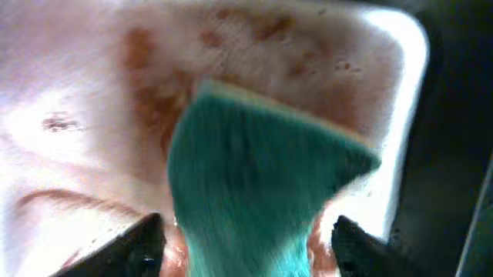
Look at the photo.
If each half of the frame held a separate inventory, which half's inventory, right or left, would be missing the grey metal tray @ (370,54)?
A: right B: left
B
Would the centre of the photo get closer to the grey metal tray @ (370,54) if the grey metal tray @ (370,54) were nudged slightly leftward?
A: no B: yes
B
